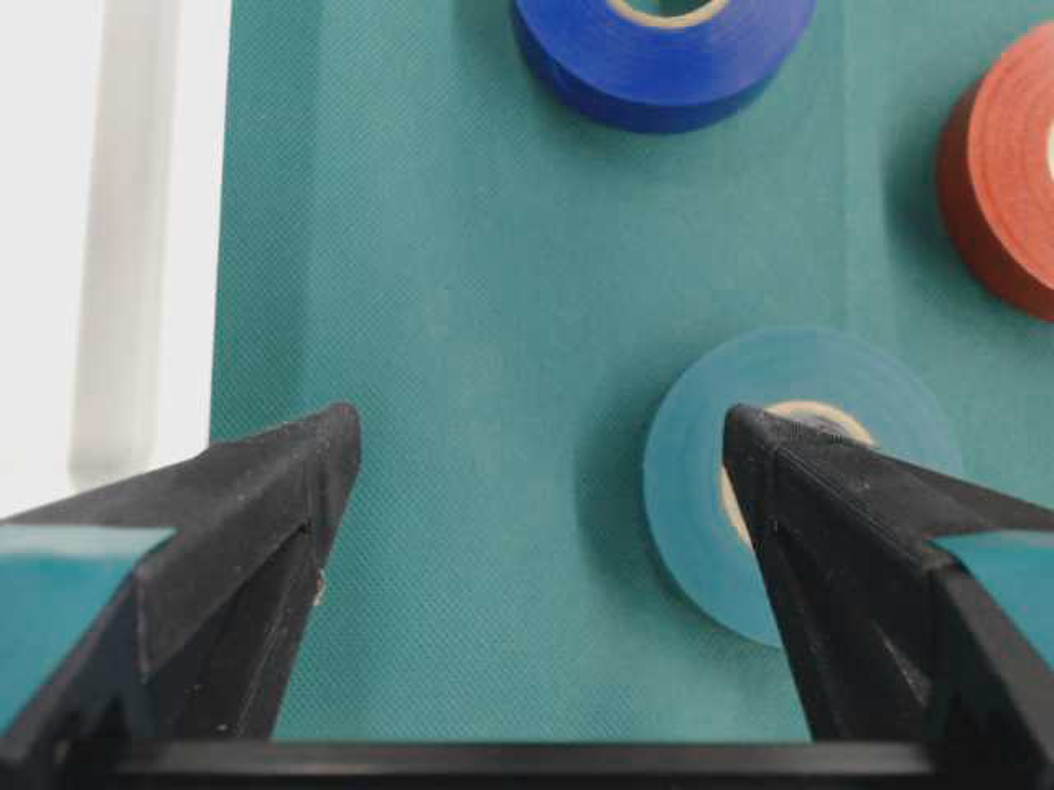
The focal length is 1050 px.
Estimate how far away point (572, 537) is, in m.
0.241
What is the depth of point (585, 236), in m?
0.254
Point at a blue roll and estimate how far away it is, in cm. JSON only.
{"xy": [643, 73], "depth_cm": 24.3}
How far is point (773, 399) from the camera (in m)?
0.231
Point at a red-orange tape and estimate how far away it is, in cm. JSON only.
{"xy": [997, 147], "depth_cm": 24.1}
